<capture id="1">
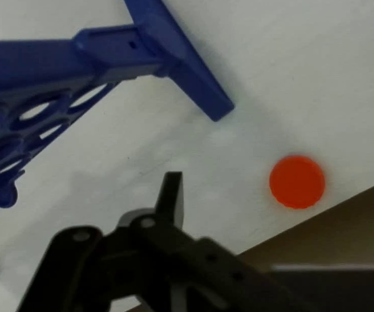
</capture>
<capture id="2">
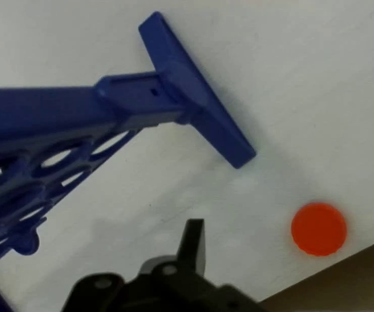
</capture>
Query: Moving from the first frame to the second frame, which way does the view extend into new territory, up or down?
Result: up
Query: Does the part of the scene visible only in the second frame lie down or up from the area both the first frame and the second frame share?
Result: up
